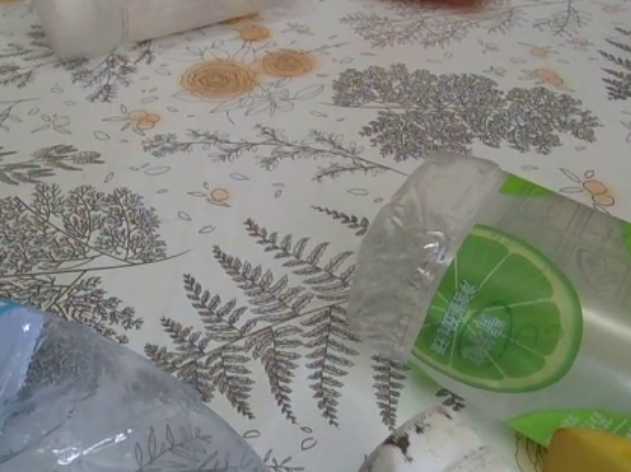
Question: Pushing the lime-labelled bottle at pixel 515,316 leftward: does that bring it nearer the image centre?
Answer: yes

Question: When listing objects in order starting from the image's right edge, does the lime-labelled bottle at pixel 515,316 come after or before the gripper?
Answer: before

